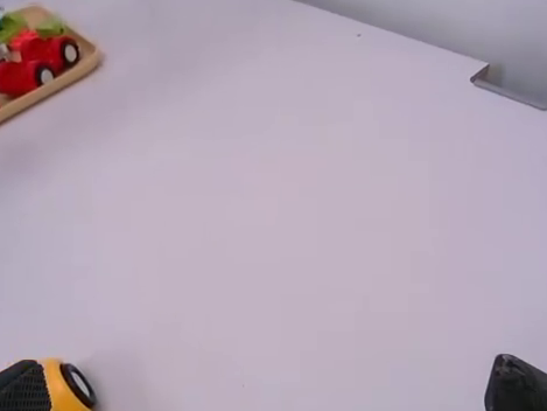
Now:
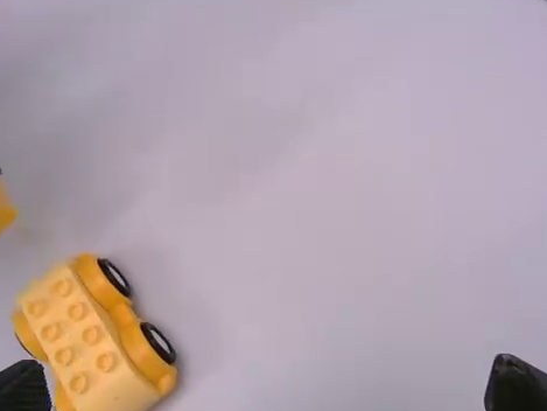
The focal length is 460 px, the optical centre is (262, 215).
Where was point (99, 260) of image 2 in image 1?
[62, 365]
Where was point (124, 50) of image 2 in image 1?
[121, 171]
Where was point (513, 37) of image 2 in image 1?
[491, 133]
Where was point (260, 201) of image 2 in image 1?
[241, 300]
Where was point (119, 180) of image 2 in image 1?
[100, 287]
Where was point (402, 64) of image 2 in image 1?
[384, 164]
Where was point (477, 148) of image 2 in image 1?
[468, 234]
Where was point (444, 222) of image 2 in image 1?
[441, 311]
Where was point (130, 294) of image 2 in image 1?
[93, 405]
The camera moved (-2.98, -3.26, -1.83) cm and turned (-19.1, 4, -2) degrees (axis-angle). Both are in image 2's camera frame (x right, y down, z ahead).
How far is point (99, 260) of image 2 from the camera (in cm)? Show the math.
Match in image 1: (62, 365)
Lens distortion: small
With the camera's turn undone = (62, 365) rotated by (19.1, -4, 2) degrees = (31, 201)
Shift in x = 31 − 99 = -68 px
Pixels from centre = 31 − 262 = -231 px
Depth = (focal length × move right − pixels from centre × move ahead) / shift = (460 × (-2.98) − (-231) × (-1.83)) / (-68) = (-1370.8 − 422.73) / (-68) = -1793.53 / (-68) = 26.4 cm
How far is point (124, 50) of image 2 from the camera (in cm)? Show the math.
Match in image 1: (121, 171)
Lens distortion: small
With the camera's turn undone = (121, 171) rotated by (19.1, -4, 2) degrees = (74, -5)
Shift in y = -5 − 50 = -55 px
Pixels from centre = -5 − 215 = -220 px
Depth = (focal length × move down − pixels from centre × move ahead) / shift = (460 × (-3.26) − (-220) × (-1.83)) / (-55) = (-1499.6 − 402.6) / (-55) = -1902.2 / (-55) = 34.6 cm
